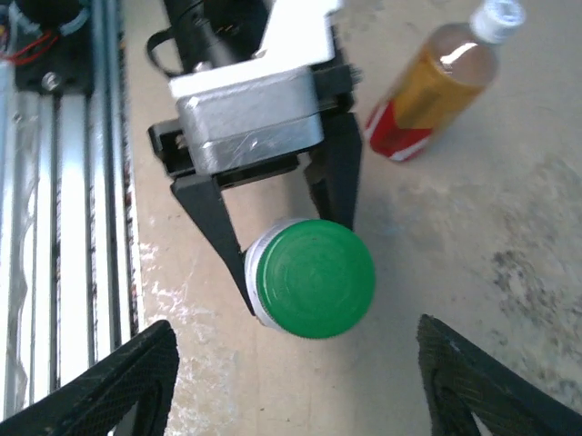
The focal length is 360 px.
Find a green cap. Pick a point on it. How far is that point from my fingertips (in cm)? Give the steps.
Where the fingertips would meet: pixel (296, 337), depth ≈ 9.6 cm
Green cap: pixel (314, 277), depth ≈ 11.4 cm
Ahead = object depth − fingertip depth = 11.4 − 9.6 = 1.8 cm
Right of the fingertips ≈ 0.6 cm
Down from the fingertips ≈ -1.3 cm
Straight-line distance = √(ahead² + right² + down²) = √(1.8² + 0.6² + (-1.3)²) = 2.3 cm
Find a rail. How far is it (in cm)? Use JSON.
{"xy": [73, 182], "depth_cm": 34.3}
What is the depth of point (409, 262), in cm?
38.2
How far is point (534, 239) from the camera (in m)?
0.42
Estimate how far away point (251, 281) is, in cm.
15.6
